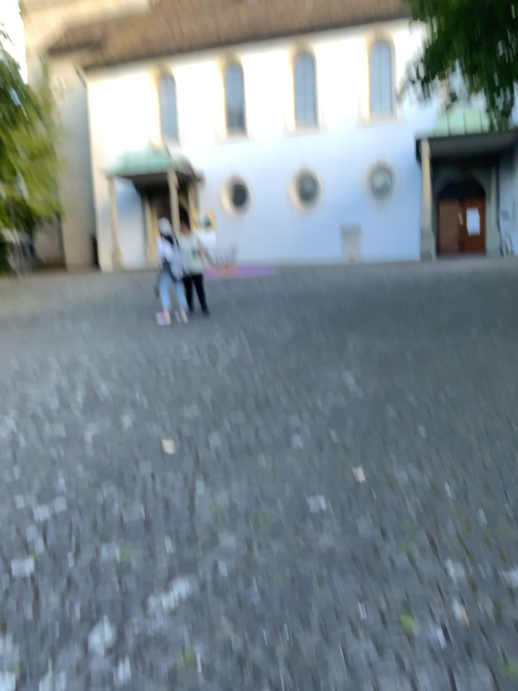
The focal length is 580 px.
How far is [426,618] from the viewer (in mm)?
1965

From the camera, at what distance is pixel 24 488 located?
11.1 feet

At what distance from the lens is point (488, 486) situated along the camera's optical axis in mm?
2930

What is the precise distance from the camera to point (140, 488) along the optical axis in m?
3.25

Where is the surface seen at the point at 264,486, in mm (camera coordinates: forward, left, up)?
(3176, -36, -811)

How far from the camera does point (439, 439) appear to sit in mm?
3662

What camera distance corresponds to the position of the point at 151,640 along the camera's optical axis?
77.7 inches

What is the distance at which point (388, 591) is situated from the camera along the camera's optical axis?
2129 millimetres

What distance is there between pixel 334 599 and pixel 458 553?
587 millimetres

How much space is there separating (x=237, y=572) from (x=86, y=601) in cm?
59

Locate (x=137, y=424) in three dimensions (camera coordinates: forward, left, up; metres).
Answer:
(4.45, 0.92, -0.66)

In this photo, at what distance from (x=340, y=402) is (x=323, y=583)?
251 centimetres

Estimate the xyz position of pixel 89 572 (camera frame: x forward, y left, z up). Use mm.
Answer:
(2424, 707, -981)

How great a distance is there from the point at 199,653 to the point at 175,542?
0.76m

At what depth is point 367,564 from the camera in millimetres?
2320

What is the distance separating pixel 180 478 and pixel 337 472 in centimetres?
90

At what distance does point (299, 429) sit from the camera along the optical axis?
4.09 m
